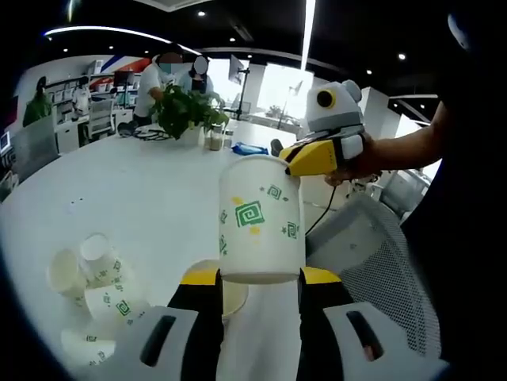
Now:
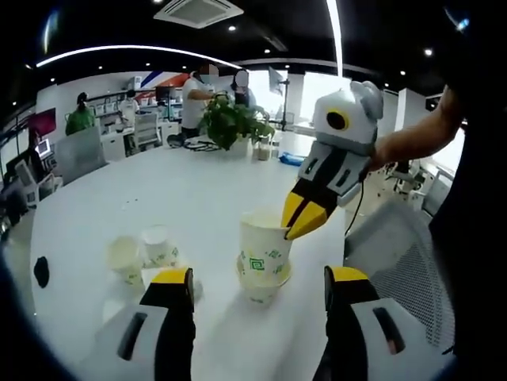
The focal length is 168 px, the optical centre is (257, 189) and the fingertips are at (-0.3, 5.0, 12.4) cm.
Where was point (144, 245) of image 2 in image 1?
[85, 261]
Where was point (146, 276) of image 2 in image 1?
[90, 297]
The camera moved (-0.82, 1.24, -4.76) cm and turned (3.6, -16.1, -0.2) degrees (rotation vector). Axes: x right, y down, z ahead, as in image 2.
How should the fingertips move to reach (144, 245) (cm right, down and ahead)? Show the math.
Same point in image 1: (85, 261)
Lens distortion: too large to triangulate
Estimated depth: about 20.9 cm
Right of the camera: about -17.7 cm
Down from the camera: about 8.7 cm
Offset = (right, down, depth) - fingertips = (-17.7, 8.7, 20.9) - (-0.3, 5.0, 12.4) = (-17.4, 3.7, 8.5) cm
Would the fingertips close on that exact spot? no
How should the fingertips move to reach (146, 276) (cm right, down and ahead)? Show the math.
Same point in image 1: (90, 297)
Lens distortion: too large to triangulate
Estimated depth: about 17.2 cm
Right of the camera: about -15.5 cm
Down from the camera: about 12.1 cm
Offset = (right, down, depth) - fingertips = (-15.5, 12.1, 17.2) - (-0.3, 5.0, 12.4) = (-15.2, 7.1, 4.8) cm
Would the fingertips close on that exact spot? no
